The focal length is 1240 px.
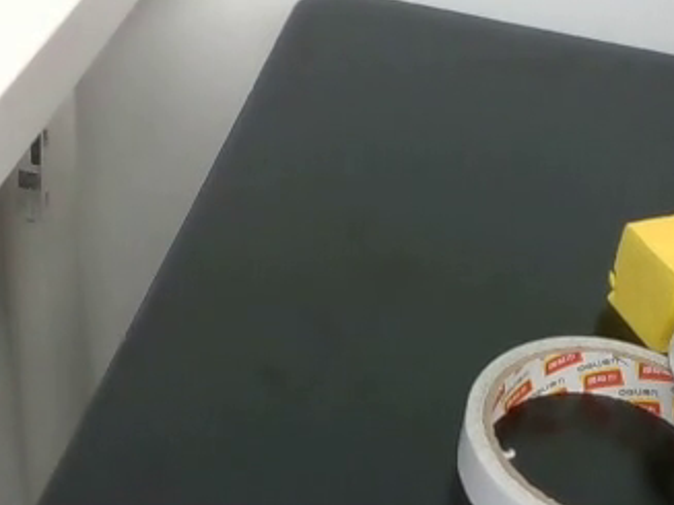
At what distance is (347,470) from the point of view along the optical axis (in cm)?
39.0

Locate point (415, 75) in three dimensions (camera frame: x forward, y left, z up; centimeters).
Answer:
(62.1, -3.9, 8.7)

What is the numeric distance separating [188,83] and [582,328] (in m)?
0.365

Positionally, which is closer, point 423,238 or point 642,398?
point 642,398

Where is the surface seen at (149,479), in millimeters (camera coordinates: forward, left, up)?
(380, 57, -69)

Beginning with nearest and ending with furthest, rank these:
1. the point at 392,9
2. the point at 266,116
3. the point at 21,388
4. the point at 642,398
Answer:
the point at 642,398
the point at 266,116
the point at 392,9
the point at 21,388

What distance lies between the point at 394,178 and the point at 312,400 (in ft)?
0.501

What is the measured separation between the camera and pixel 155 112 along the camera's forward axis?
77.1 cm

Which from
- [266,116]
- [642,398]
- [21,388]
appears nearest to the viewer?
[642,398]

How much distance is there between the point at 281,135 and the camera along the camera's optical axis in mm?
561

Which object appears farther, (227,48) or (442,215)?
(227,48)

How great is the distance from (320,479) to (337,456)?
0.012 m

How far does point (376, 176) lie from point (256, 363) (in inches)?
5.44

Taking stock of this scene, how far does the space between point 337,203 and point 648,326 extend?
0.141 m

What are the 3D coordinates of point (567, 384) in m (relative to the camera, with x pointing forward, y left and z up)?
(0.428, -0.081, -0.046)

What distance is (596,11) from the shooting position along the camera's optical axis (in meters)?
0.679

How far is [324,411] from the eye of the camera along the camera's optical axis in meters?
0.412

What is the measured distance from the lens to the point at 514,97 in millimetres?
613

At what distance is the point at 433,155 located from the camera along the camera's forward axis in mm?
559

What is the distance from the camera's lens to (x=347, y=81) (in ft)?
2.000

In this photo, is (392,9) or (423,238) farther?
(392,9)

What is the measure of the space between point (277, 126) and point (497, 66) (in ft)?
0.444

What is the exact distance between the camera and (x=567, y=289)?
48.3cm
